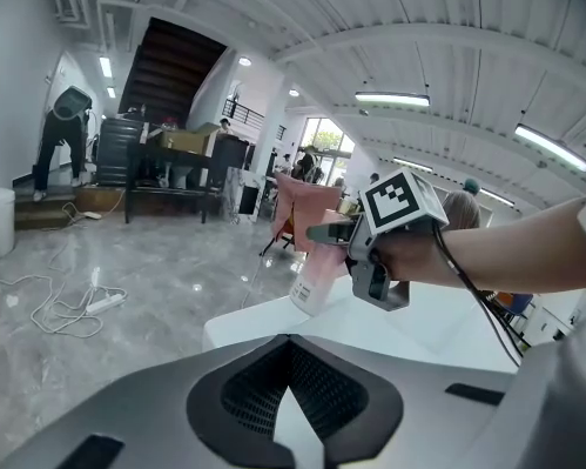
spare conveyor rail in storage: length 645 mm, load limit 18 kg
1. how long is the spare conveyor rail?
645 mm
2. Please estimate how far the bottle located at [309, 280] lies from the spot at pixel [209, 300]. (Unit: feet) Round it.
3
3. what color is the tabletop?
white
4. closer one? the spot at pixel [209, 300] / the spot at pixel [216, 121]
spot at pixel [209, 300]
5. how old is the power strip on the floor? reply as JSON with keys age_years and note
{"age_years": null, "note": "can't tell age from a photo"}
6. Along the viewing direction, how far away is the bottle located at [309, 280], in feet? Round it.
1
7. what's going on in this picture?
A wide-angle gripper view of an indoor workspace where someone's arm holds a device with a black-and-white square marker near a bottle at a white table, with other people in the background.
